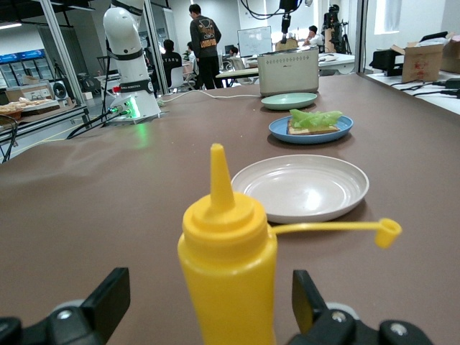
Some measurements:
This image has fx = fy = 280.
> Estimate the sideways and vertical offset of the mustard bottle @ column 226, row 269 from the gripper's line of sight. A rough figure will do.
1 centimeter to the right and 3 centimeters up should do it.
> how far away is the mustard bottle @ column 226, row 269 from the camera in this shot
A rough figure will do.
11 centimeters, roughly.
